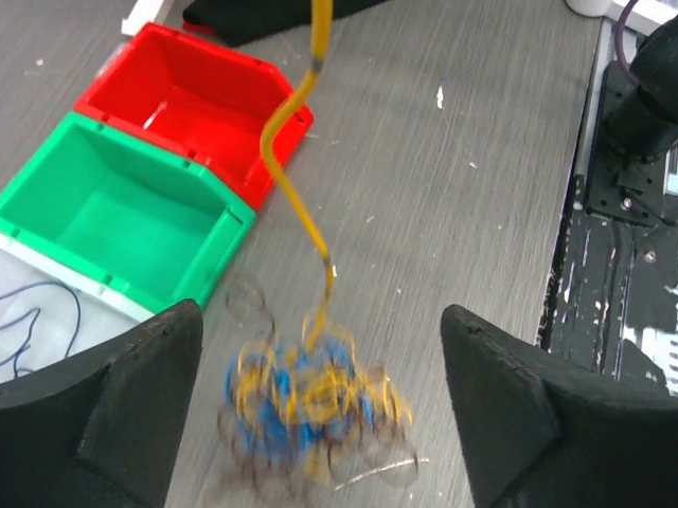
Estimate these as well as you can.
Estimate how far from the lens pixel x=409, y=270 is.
0.431 m.
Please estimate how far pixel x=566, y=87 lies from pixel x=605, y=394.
0.532 m.
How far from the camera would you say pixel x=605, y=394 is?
0.076 m.
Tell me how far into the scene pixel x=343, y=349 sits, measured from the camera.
0.402 m.
